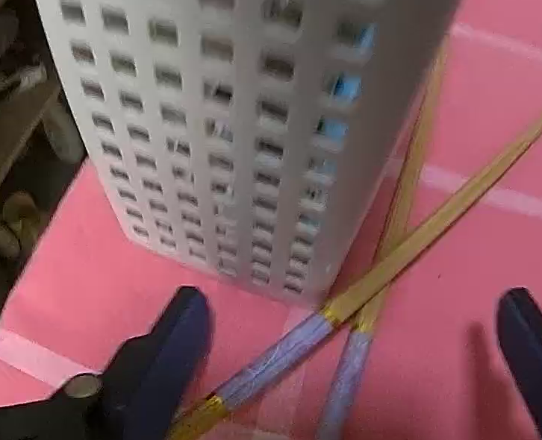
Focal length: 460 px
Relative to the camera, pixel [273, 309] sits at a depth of 5.3 in.
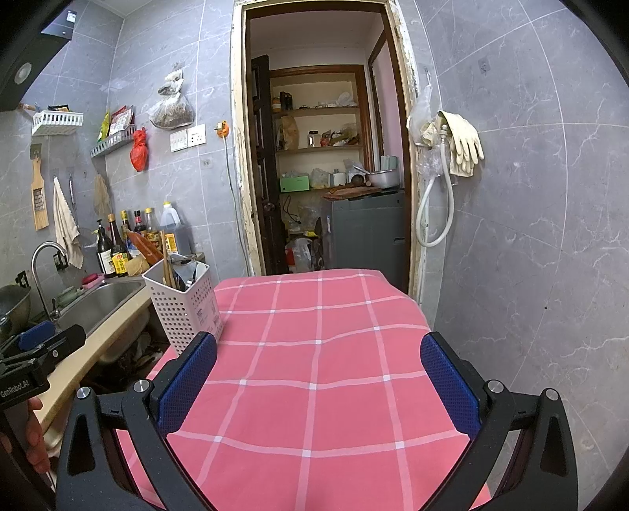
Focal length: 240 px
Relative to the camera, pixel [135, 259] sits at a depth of 30.4 in.
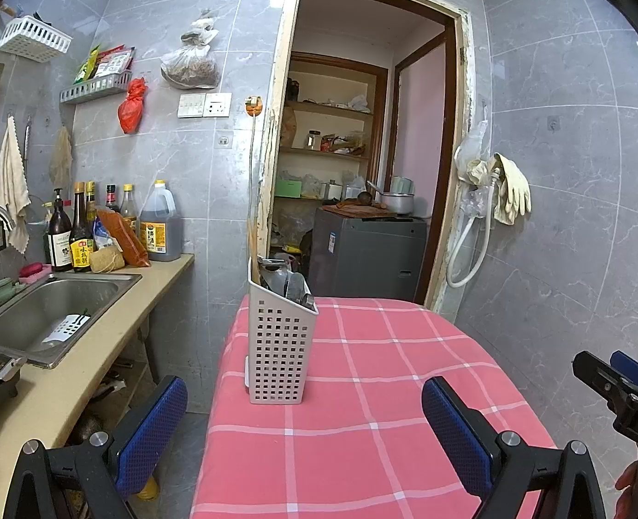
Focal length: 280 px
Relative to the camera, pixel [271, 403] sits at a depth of 12.8 in.
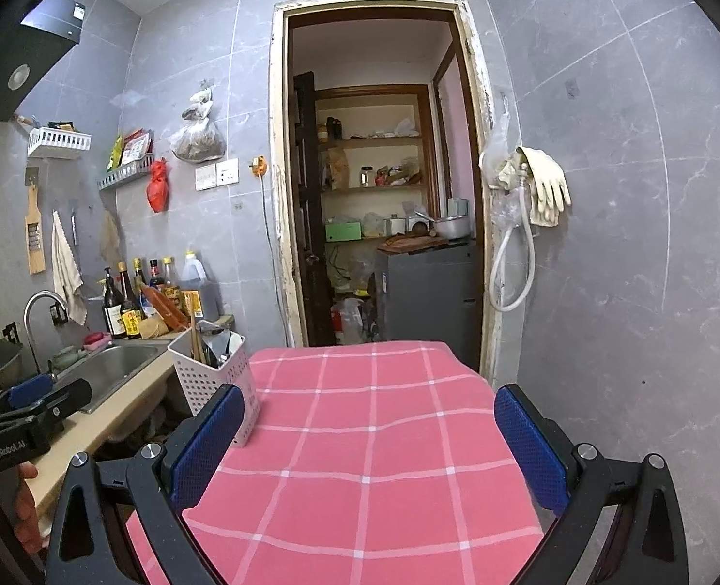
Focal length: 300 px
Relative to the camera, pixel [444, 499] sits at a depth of 10.2 in.
